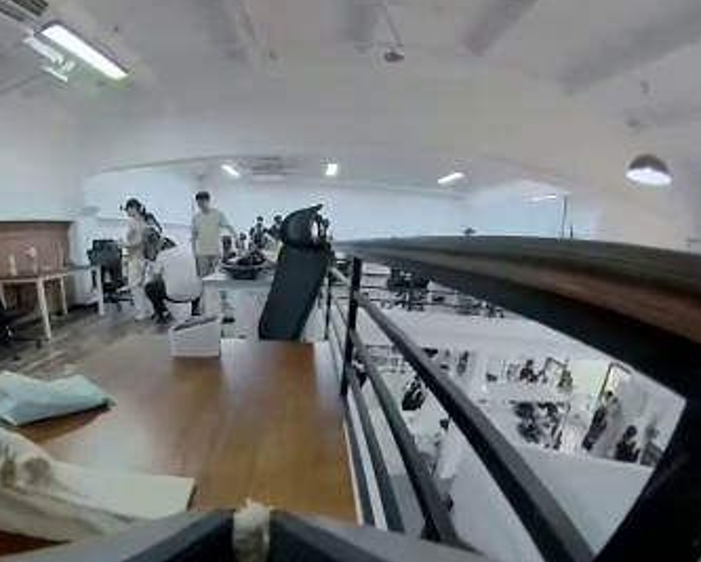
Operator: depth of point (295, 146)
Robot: roughly 414 cm
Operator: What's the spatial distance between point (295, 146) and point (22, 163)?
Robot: roughly 348 cm
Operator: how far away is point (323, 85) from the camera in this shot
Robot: roughly 403 cm
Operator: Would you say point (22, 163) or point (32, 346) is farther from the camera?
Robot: point (22, 163)
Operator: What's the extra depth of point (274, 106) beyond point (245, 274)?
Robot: roughly 201 cm
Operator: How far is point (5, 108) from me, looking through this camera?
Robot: roughly 220 cm
